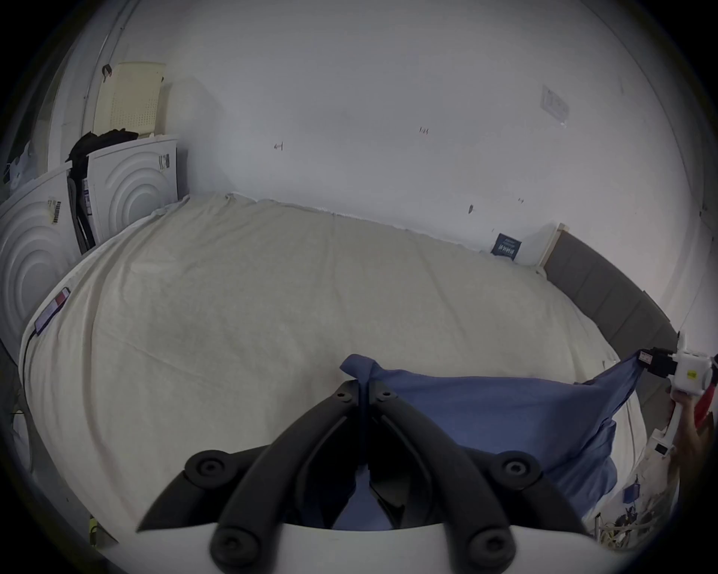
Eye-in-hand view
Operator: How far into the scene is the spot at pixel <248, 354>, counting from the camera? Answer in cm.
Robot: 27.0
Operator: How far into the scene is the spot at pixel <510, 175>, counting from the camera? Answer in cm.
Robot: 79.2
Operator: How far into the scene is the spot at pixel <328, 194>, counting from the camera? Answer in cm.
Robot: 94.7
